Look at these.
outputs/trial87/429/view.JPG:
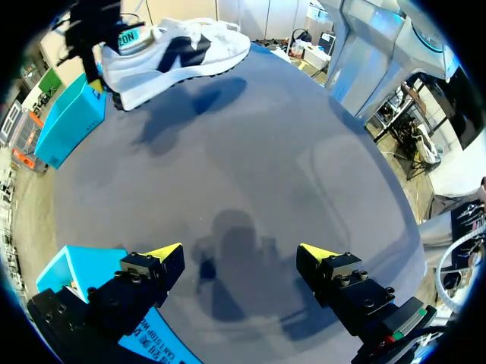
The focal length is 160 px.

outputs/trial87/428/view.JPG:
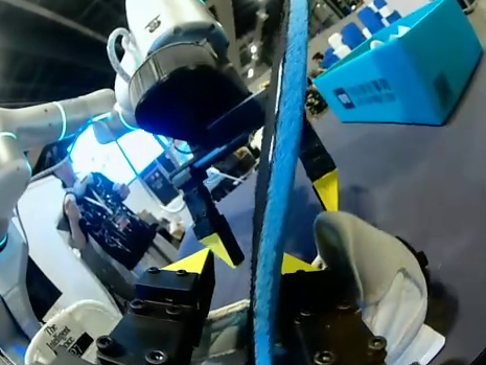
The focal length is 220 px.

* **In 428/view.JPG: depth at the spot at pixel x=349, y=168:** 35.0 cm.
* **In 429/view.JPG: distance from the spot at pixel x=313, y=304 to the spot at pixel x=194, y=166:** 33.6 cm.
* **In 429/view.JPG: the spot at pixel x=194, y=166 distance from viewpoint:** 28.5 cm.
